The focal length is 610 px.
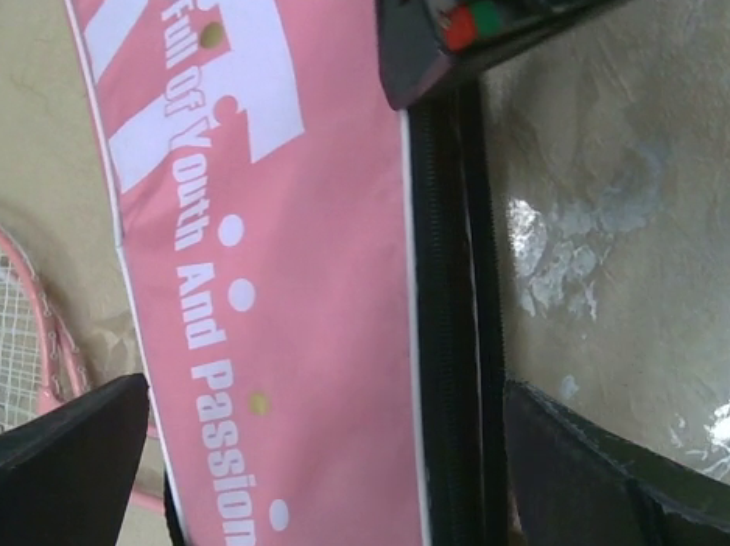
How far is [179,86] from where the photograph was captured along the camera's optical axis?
0.257m

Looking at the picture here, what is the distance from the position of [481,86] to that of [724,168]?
0.291ft

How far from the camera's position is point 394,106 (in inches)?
6.92

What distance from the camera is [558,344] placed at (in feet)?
0.715

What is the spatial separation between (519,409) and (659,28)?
15.6 centimetres

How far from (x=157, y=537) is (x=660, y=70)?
288 mm

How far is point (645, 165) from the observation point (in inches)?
8.28

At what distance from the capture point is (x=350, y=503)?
7.90 inches

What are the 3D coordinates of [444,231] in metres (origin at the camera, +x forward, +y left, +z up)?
(0.186, -0.024, 0.013)

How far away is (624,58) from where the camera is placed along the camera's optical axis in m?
0.215

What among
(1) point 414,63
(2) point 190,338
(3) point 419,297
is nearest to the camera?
(1) point 414,63

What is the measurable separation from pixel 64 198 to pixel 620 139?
270mm

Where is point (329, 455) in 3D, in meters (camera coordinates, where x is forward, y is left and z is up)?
(0.205, 0.012, -0.062)

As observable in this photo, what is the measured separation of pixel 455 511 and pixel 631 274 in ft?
0.331

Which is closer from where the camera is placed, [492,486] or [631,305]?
[492,486]

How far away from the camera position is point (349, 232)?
0.682 feet

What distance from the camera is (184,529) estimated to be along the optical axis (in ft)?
0.742

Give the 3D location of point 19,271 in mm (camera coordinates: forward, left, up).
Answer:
(296, 171, 1)

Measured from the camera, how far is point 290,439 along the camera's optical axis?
0.695ft

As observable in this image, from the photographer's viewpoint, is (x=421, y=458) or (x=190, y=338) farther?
(x=190, y=338)

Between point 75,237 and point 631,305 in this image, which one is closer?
point 631,305

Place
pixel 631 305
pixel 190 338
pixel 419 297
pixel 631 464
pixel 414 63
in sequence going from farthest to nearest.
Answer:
1. pixel 190 338
2. pixel 631 305
3. pixel 419 297
4. pixel 414 63
5. pixel 631 464

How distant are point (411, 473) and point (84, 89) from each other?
25.9 cm
